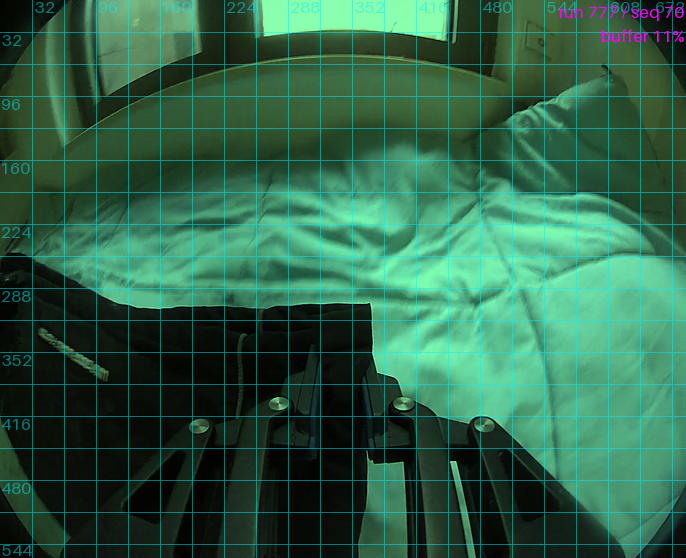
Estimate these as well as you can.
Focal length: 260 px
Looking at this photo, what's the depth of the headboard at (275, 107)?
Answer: I'd say 15.9 inches.
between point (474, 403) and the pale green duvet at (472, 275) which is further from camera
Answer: The more distant is the pale green duvet at (472, 275).
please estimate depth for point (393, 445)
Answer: 2.5 inches, roughly.
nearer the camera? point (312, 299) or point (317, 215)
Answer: Point (312, 299), I think.
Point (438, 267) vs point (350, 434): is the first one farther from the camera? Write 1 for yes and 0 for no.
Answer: 1
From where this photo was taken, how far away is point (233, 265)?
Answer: About 13.0 inches.
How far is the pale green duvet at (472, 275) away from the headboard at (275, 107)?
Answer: ~17.6 inches
